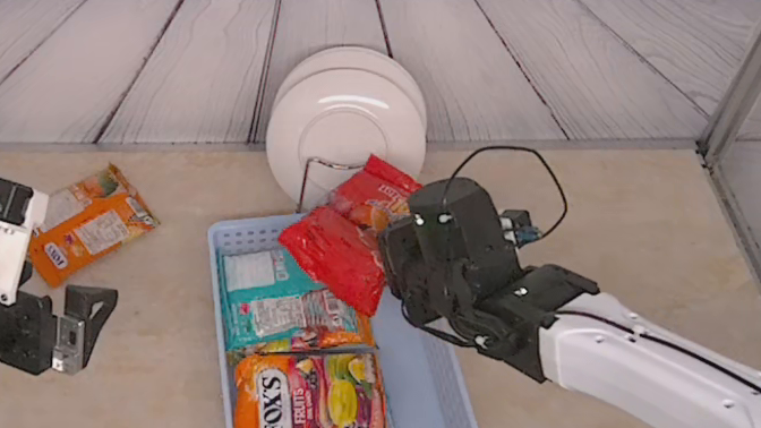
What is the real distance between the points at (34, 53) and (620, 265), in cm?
81.7
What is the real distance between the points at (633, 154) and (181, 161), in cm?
65.1
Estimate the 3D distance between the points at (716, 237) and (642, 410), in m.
0.682
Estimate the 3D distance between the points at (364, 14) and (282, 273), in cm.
35.3
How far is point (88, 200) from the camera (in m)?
1.147
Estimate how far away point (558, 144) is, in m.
1.266
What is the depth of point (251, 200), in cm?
116.7
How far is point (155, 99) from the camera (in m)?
1.207
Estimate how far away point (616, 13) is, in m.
1.102
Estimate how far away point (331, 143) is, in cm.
105.0
